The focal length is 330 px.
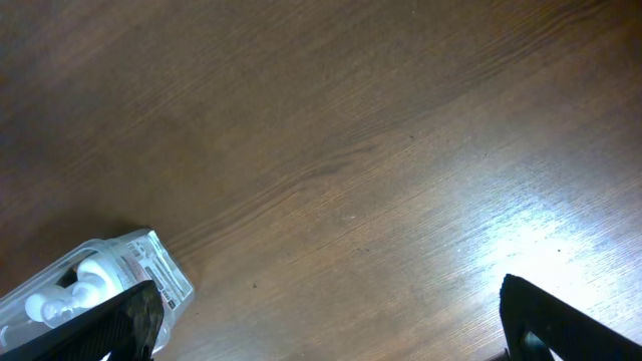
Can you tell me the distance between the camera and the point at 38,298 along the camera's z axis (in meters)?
0.309

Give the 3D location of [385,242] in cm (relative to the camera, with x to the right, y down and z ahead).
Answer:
(8.2, 7.7, 39.7)

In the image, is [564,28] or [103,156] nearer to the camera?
[564,28]

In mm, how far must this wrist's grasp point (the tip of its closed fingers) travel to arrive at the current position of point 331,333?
363

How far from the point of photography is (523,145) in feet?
1.218

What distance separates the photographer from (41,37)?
0.396 m

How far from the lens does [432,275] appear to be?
0.398m

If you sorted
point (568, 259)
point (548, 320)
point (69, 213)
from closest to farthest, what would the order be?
point (548, 320), point (568, 259), point (69, 213)

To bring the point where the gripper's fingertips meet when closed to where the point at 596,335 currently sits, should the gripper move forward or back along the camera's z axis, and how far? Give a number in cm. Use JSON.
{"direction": "back", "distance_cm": 3.2}

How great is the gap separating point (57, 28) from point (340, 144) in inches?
14.68

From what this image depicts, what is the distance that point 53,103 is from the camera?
15.97 inches

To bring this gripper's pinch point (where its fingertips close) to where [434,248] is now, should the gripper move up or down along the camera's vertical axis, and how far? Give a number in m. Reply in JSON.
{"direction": "down", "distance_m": 0.049}

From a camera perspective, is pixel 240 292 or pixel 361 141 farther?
pixel 240 292

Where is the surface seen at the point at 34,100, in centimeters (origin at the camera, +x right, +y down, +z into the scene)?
(-35.8, -9.9, 40.7)

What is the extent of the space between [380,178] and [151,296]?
1.077 feet

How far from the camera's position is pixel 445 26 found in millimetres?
361

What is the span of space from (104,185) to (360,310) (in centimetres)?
36.3

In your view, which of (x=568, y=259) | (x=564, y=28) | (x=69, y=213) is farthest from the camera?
(x=69, y=213)

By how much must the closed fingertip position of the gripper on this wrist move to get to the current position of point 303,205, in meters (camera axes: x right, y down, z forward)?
(-0.018, -0.004, 0.303)

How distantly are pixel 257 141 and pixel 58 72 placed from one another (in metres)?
0.264

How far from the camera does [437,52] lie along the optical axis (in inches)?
14.38

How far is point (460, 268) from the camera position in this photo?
395 millimetres

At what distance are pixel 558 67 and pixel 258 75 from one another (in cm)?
33.8

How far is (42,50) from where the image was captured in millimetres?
398

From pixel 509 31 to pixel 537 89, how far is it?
0.072m

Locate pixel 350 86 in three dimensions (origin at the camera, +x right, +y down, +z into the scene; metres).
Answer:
(0.038, -0.107, 0.377)

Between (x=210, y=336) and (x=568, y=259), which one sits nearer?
(x=568, y=259)
